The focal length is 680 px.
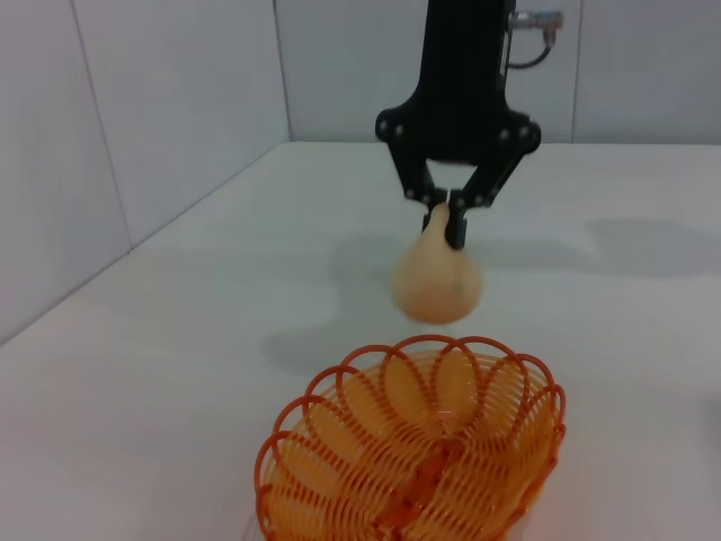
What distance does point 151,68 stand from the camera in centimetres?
65.8

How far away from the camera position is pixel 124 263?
639 millimetres

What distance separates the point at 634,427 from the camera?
0.40 meters

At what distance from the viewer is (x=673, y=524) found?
0.34 m

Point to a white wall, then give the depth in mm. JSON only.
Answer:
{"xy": [170, 102], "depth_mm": 693}

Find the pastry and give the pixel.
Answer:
[438,283]

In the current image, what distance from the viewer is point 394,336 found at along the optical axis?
1.643 ft

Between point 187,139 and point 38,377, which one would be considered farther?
point 187,139

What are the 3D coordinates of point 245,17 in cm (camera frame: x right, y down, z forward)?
(-12.8, -30.4, 81.8)

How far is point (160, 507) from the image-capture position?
0.36 m

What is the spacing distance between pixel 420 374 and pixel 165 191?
1.338 feet

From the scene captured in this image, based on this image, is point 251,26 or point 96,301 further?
point 251,26

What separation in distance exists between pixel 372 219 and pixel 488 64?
370 mm

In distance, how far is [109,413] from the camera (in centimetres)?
43.9

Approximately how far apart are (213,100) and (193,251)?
0.21 meters

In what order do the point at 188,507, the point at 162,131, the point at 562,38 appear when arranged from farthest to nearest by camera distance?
the point at 562,38
the point at 162,131
the point at 188,507

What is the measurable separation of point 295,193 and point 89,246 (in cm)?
26.0

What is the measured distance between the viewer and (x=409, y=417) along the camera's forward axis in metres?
0.39

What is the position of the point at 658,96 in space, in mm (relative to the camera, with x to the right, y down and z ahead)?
(371, -216, 841)
